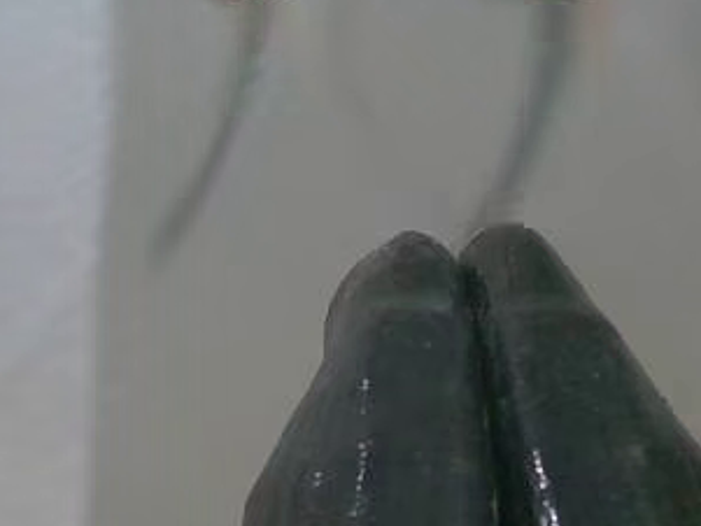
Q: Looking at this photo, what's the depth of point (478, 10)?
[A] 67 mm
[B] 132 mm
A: [B] 132 mm
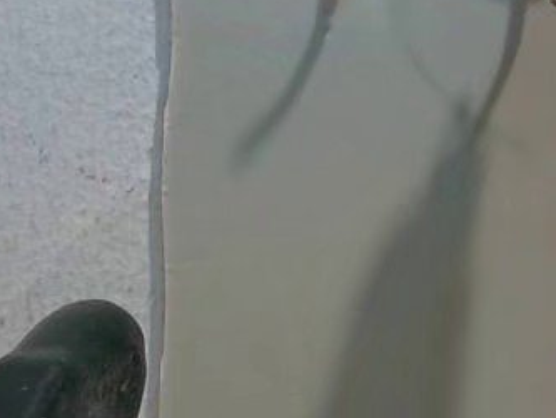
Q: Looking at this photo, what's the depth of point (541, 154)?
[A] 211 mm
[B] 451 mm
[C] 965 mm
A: [A] 211 mm
